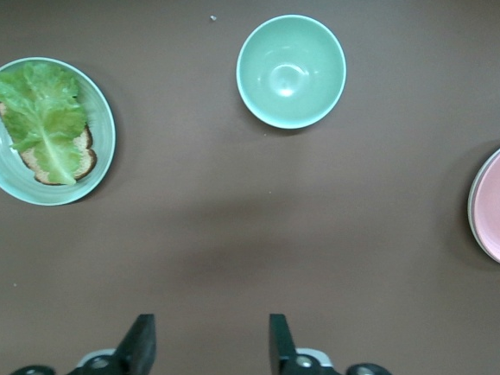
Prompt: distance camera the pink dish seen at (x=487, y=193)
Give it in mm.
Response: About 473 mm

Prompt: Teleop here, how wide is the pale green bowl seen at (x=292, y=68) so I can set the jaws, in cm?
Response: About 13.3 cm

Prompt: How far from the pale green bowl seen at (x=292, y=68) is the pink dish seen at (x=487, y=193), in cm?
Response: About 33.0 cm

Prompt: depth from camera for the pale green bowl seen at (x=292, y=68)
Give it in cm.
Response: About 44.2 cm

